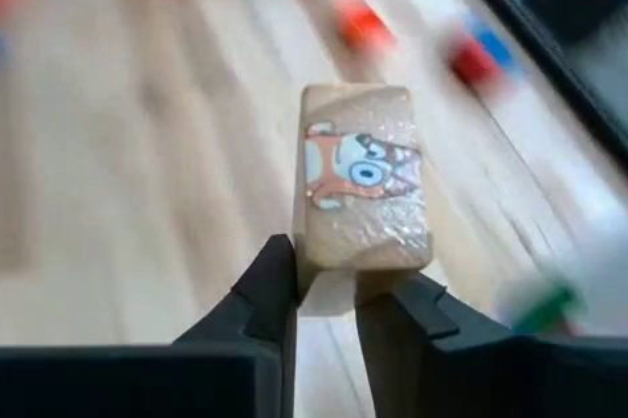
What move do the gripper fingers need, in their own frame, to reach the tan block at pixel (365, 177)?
Right: 0.00 meters, up: 0.03 meters, back: 0.03 meters.
